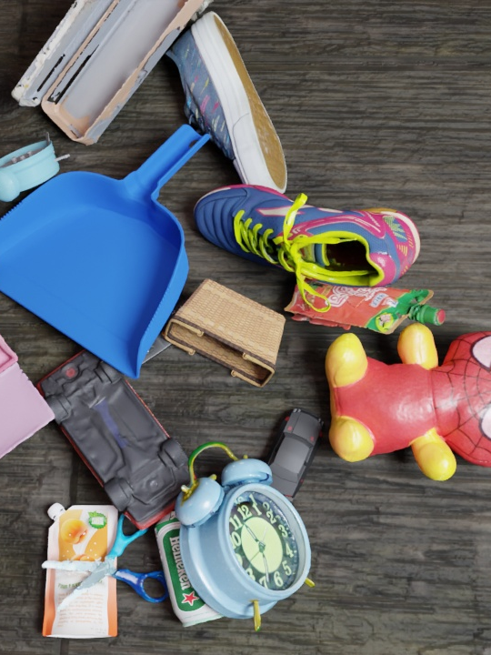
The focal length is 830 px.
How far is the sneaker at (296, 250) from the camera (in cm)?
80.9
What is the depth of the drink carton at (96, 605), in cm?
78.9
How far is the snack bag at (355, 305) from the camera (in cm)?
80.8
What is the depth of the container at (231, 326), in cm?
83.4
